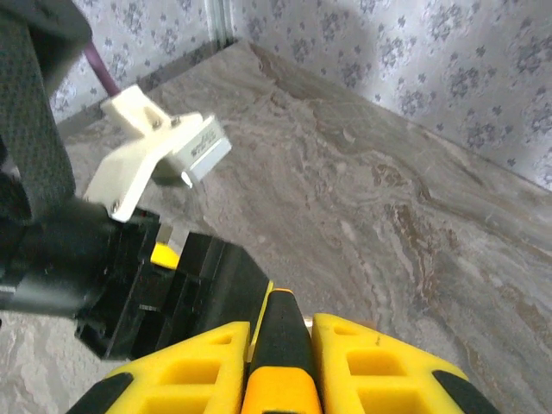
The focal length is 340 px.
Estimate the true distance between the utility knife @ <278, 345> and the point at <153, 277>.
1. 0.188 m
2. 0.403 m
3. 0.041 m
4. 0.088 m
4
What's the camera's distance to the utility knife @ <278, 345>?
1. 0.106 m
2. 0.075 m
2
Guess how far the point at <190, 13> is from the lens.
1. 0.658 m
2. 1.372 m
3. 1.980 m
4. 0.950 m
1
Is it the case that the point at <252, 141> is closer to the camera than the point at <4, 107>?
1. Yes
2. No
2
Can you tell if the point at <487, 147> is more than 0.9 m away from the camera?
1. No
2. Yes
1
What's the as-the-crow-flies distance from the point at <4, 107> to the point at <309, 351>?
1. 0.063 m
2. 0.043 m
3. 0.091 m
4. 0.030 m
3
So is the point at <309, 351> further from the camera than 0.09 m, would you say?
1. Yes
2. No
2
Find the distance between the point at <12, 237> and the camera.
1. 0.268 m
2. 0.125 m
2
